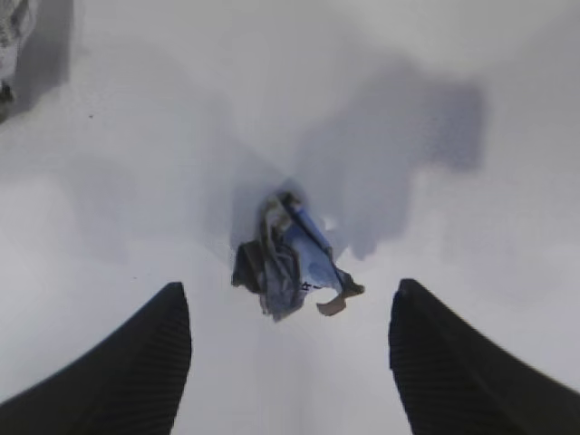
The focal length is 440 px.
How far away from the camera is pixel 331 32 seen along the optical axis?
0.429ft

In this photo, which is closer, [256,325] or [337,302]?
[337,302]

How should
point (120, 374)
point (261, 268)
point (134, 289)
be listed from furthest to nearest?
point (134, 289) → point (261, 268) → point (120, 374)

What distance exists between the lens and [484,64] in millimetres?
135

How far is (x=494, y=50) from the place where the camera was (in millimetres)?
134

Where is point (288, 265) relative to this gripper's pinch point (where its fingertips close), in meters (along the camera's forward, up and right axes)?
(0.004, 0.007, 0.000)

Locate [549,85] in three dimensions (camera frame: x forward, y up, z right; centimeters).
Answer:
(13.7, 3.5, 7.9)

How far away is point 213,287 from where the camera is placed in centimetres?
15.1

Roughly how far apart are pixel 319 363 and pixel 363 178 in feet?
0.228

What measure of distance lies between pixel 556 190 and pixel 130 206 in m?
0.138

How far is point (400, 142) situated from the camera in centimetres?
14.0

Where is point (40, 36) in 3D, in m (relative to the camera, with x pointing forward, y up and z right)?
(0.128, 0.047, -0.072)

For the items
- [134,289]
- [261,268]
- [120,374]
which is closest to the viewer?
[120,374]

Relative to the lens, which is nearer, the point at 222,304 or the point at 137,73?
the point at 137,73

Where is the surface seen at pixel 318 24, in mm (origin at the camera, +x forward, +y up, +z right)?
(130, 51, 8)

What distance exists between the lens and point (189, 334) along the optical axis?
116 millimetres

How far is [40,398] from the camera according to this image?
0.069m

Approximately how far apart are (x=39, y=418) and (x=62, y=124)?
0.096m

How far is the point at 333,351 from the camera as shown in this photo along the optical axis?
0.521 ft

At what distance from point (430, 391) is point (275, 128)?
84 mm

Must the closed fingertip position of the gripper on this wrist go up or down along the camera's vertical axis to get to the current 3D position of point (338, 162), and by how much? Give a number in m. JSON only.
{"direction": "up", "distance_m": 0.037}

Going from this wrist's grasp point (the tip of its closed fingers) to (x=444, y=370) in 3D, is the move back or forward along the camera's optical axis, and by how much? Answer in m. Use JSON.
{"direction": "back", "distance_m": 0.037}

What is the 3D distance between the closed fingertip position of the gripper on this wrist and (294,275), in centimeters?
0.6

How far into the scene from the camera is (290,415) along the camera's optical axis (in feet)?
0.542

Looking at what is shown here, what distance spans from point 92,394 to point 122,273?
0.082 m

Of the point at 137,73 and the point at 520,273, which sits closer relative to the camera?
the point at 137,73

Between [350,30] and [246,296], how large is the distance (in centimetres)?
9.1
